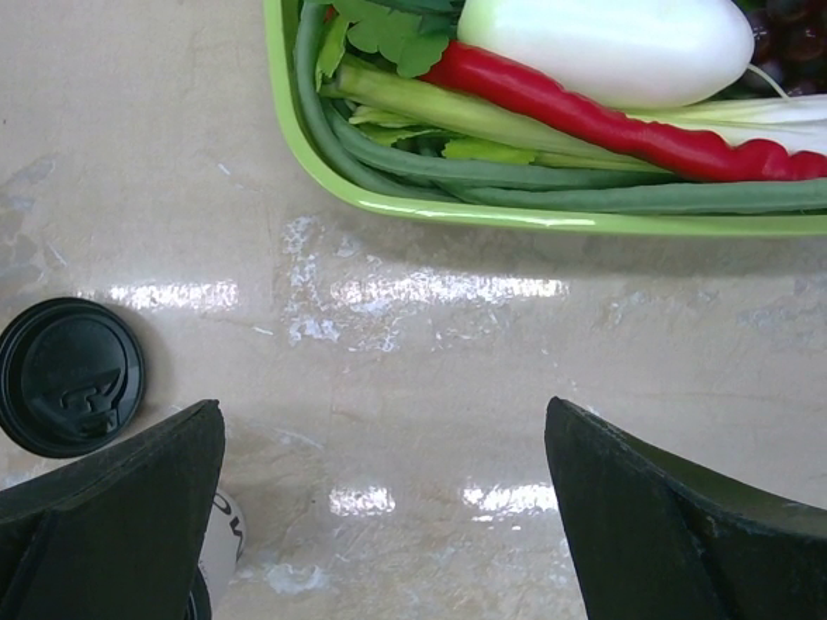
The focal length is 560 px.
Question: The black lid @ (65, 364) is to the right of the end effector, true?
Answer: Nope

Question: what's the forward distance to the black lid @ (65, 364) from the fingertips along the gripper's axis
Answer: 118 mm or so.

